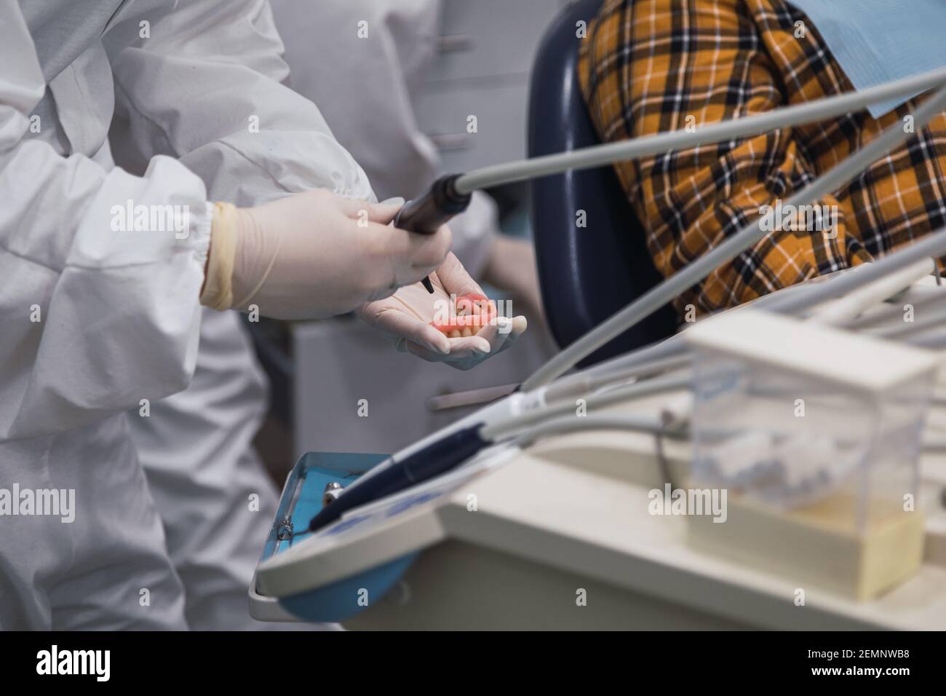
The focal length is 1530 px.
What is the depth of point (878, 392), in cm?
78.0
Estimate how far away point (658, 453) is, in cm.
88.0
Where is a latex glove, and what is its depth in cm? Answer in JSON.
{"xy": [314, 255], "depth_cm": 112.7}
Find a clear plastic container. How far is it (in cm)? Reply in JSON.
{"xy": [808, 418], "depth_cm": 82.1}
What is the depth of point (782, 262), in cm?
138.9
